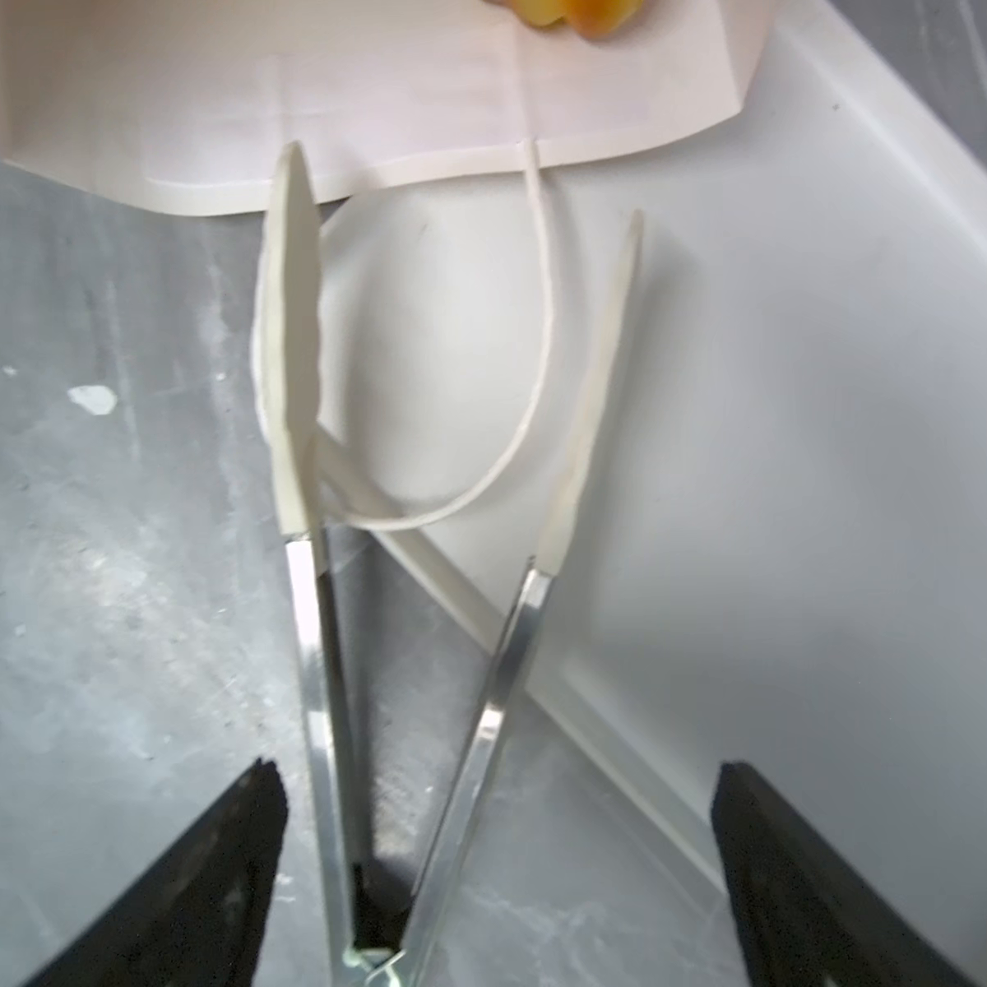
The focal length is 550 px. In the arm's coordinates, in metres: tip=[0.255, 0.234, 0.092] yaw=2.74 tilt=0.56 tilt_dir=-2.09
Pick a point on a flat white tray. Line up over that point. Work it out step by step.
Flat white tray: at (910, 429)
Where the gripper would land: (471, 672)
Gap right in the picture ~ 0.150 m
Gap up in the picture ~ 0.074 m
Picture right, in the arm's axes = (cos(yaw), sin(yaw)) = (cos(2.74), sin(2.74)) = (-0.920, 0.391)
Picture up, in the arm's axes = (-sin(yaw), cos(yaw)) = (-0.391, -0.920)
Move = gap right * picture right + gap up * picture up = 0.150 * (-0.920, 0.391) + 0.074 * (-0.391, -0.920) = (-0.167, -0.009) m
New position = tip + move = (0.255, 0.234) + (-0.167, -0.009) = (0.088, 0.225) m
Length of the move = sqrt((-0.167)**2 + (-0.009)**2) = 0.167 m
Already lined up (within 0.02 m)? 0.167 >= 0.02, so no
